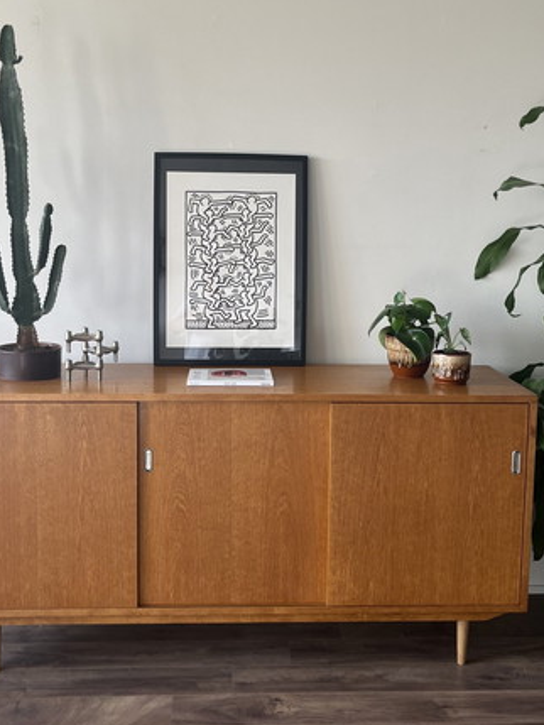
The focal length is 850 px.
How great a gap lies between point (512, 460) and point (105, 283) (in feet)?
4.60

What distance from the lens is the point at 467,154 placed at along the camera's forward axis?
2.80m

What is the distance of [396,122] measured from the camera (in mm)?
2773

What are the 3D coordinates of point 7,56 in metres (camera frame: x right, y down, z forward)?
(-0.75, -0.87, 2.39)

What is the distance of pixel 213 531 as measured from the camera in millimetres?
2433

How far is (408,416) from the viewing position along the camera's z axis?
7.84ft

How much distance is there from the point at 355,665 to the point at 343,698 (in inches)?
7.9

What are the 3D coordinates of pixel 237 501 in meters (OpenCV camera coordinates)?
(-0.10, 0.39, 2.42)

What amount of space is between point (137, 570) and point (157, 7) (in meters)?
1.74

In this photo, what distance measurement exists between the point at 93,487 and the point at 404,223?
1311mm

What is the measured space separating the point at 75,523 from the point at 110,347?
1.72 ft

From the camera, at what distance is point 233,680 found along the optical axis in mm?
2482

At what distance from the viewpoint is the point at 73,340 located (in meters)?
2.54

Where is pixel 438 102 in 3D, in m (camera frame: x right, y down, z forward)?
(0.55, -0.86, 2.77)

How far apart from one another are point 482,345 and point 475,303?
0.15 metres

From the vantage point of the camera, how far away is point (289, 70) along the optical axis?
2732 mm

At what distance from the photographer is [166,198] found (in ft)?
9.00

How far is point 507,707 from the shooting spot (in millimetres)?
2352
